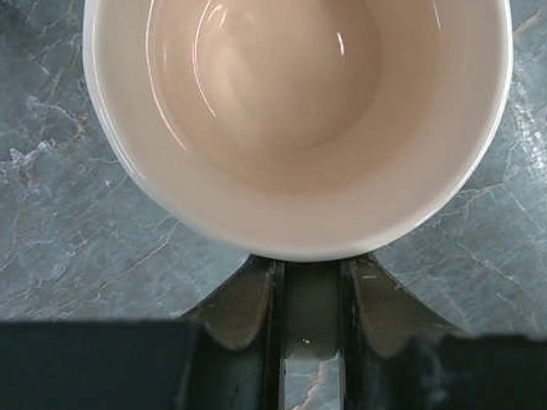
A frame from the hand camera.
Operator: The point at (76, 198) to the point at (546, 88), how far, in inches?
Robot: ~8.3 in
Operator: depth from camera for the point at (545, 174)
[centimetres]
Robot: ~20.3 cm
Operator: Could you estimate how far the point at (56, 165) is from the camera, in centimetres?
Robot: ~22.4 cm
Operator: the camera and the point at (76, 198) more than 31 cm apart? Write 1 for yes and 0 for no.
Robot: 0
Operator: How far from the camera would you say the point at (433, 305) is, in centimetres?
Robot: ~22.5 cm
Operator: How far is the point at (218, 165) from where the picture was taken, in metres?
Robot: ~0.127 m
